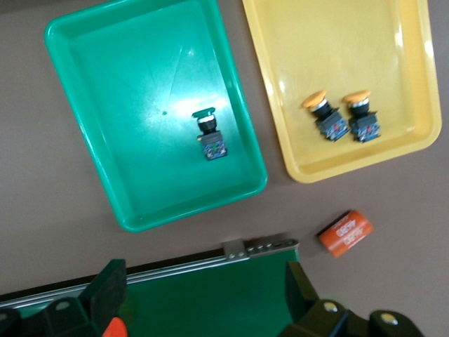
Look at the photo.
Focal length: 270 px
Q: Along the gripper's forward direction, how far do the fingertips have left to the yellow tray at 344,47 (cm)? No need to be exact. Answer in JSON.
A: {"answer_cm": 29}
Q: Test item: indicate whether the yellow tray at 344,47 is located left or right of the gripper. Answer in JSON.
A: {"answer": "right"}
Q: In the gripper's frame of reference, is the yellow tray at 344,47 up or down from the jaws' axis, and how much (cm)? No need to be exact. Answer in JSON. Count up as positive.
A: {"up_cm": 22}
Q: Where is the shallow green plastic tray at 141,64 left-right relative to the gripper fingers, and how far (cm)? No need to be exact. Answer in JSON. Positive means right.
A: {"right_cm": -12}
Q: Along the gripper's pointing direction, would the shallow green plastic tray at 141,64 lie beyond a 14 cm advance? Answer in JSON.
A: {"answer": true}
